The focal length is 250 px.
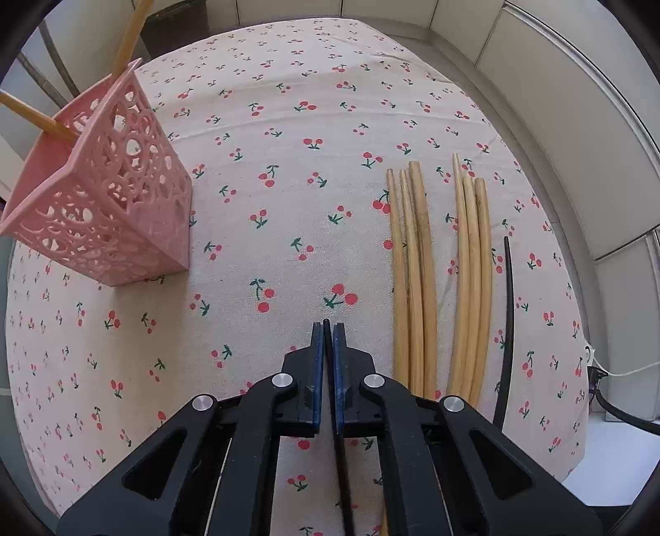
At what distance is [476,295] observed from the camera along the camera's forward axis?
13.3 centimetres

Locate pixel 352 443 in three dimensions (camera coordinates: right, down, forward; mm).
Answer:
(12, 91, 110)

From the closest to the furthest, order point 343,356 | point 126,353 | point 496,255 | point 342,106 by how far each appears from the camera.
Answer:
point 343,356 < point 126,353 < point 496,255 < point 342,106

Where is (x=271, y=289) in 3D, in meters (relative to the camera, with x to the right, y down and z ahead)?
(-0.031, 0.011, 0.133)

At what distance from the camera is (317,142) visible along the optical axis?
165mm

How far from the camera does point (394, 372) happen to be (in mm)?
122

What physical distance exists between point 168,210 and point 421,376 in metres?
0.160

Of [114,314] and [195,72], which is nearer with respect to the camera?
[114,314]

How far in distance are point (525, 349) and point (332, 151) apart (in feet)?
0.625

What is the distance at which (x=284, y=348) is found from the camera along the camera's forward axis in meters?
0.124

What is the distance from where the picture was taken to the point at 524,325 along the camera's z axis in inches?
5.22

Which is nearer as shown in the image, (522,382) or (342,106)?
(522,382)

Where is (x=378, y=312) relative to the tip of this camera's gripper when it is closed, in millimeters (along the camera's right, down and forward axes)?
(26, -12, 1)

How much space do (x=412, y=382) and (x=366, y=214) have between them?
3.90 inches

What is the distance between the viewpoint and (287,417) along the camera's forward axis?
0.065 meters

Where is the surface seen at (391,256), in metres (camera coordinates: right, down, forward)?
(0.035, -0.007, 0.142)

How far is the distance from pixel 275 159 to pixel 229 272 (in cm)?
8.3

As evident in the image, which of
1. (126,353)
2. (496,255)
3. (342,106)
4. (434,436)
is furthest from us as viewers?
(342,106)

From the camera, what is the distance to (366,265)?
0.457 feet

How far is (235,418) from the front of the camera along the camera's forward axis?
6.5cm

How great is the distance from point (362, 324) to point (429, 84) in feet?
0.847

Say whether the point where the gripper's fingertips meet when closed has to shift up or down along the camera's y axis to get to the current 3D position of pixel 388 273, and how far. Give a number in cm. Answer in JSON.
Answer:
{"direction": "up", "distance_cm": 3.3}

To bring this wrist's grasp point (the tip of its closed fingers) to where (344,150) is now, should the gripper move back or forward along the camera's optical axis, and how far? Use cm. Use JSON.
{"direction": "forward", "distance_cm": 3.4}

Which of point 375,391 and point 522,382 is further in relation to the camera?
point 522,382

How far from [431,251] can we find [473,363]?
0.070m

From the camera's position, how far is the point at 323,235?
143mm

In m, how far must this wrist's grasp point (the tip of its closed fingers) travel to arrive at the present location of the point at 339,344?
0.029
